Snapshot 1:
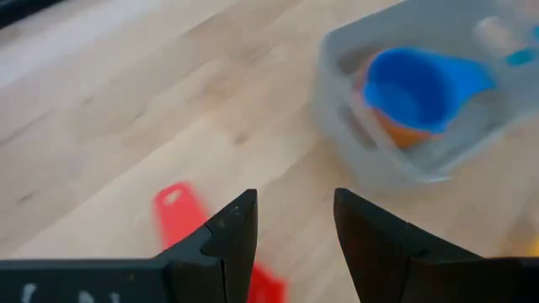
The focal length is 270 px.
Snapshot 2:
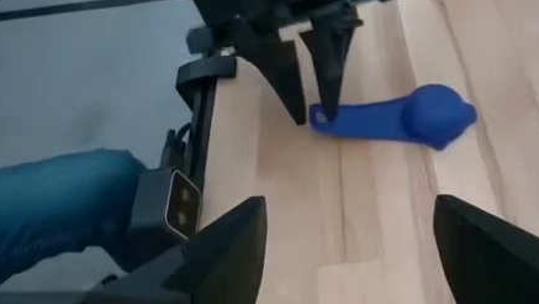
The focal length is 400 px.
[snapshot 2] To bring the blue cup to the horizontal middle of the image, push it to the left.
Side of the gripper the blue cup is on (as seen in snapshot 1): right
